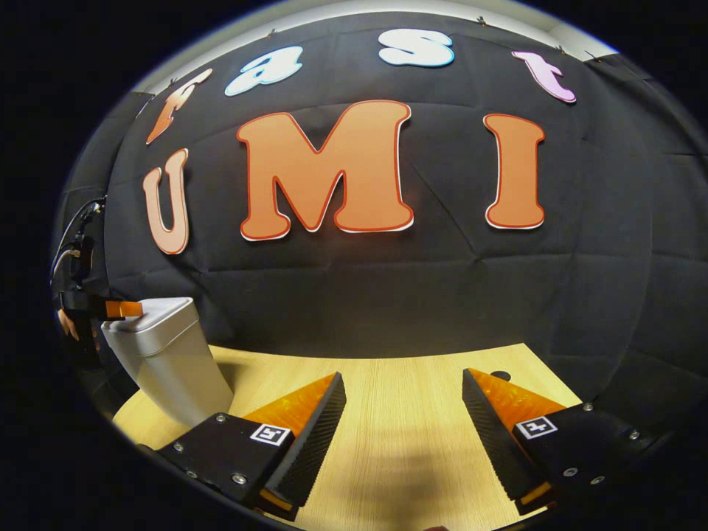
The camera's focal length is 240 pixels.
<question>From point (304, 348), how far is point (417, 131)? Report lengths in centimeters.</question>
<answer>~62.0 cm</answer>
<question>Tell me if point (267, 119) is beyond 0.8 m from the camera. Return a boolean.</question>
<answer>False</answer>
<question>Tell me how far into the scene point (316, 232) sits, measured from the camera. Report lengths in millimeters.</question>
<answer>~457 mm</answer>
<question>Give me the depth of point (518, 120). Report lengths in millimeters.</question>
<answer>~334 mm</answer>
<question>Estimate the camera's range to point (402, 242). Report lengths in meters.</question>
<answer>~0.448 m</answer>
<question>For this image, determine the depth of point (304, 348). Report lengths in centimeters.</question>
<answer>~57.8 cm</answer>
